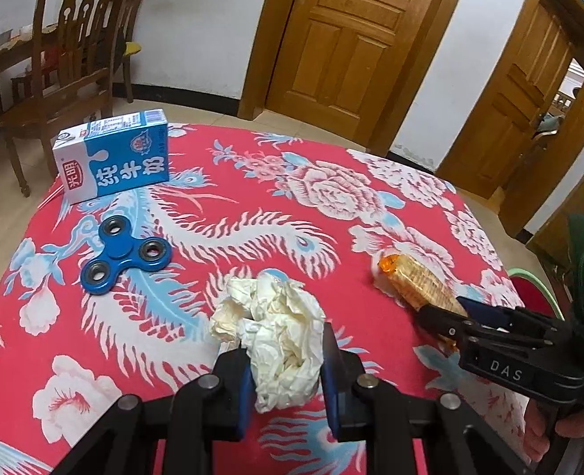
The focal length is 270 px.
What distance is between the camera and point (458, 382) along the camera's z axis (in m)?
0.17

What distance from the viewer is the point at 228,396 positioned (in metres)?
0.07

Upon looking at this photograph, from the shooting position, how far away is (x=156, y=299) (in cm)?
16.4

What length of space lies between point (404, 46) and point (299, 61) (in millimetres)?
693

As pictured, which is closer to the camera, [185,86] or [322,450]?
[322,450]

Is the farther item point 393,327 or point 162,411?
point 393,327

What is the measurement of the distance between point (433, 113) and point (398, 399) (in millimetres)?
1731

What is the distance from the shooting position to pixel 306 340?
9.6 centimetres

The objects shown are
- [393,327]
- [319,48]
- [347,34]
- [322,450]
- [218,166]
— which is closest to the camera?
[322,450]

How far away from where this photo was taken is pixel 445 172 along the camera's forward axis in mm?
1598

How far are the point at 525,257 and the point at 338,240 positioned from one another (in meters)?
2.30

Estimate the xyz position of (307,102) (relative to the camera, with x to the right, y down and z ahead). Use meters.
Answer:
(0.108, -0.951, 1.759)

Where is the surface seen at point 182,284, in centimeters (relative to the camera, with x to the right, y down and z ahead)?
(-7.6, 3.2, 17.7)

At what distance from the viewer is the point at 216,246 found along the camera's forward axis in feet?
0.68

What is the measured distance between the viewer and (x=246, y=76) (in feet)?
4.83

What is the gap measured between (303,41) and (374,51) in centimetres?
46.4

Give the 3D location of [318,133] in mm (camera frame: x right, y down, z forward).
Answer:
(180, -711, 1772)

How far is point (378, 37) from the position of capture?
1.31 metres

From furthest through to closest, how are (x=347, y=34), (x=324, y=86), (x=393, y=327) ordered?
1. (x=324, y=86)
2. (x=347, y=34)
3. (x=393, y=327)

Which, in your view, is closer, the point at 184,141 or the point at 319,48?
the point at 184,141

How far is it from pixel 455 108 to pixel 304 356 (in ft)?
5.76

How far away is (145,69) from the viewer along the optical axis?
1472 millimetres

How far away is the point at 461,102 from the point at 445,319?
1658 millimetres
